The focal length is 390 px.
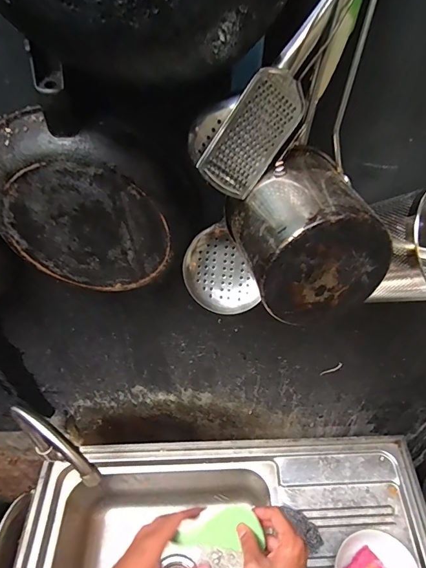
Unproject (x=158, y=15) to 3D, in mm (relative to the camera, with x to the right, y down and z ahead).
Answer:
(-32, -160, 263)

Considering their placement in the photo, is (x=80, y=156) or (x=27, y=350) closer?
(x=80, y=156)

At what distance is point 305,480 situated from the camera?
0.78 m

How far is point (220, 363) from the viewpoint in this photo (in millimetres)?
704

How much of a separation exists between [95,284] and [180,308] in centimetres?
14.0

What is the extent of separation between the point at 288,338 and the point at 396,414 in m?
0.40

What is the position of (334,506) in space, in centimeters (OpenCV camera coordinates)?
(24.8, 45.5, 73.8)

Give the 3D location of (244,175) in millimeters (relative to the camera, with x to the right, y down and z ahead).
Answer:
(29, -93, 357)

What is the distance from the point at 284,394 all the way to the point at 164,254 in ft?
1.49

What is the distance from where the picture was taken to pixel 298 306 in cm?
34.3

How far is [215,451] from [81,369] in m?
0.33

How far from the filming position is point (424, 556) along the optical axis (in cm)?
65.7

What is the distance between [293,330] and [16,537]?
0.66 meters

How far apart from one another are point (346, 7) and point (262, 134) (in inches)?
4.15

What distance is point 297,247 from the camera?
30.1cm

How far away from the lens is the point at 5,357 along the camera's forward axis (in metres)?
0.70

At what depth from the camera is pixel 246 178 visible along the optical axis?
1.175 feet

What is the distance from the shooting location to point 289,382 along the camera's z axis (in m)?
0.75

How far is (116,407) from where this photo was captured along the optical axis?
82.8 cm

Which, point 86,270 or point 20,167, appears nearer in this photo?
point 20,167

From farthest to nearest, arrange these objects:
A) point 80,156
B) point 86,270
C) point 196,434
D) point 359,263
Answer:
point 196,434 > point 86,270 > point 80,156 > point 359,263

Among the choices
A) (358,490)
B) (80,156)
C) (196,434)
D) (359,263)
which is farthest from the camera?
(196,434)
